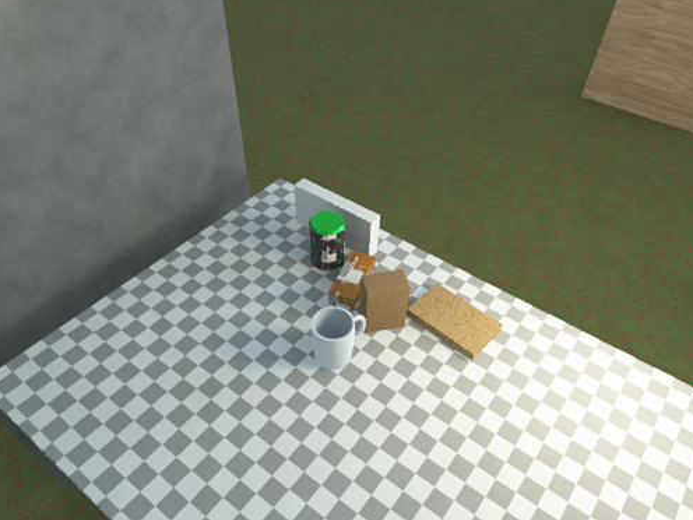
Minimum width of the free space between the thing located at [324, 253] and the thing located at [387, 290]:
0.132 metres
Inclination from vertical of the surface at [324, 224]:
89 degrees
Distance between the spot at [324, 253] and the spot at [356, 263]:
0.070 metres
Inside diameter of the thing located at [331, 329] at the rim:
0.069 metres
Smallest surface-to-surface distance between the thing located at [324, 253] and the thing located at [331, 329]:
0.179 metres
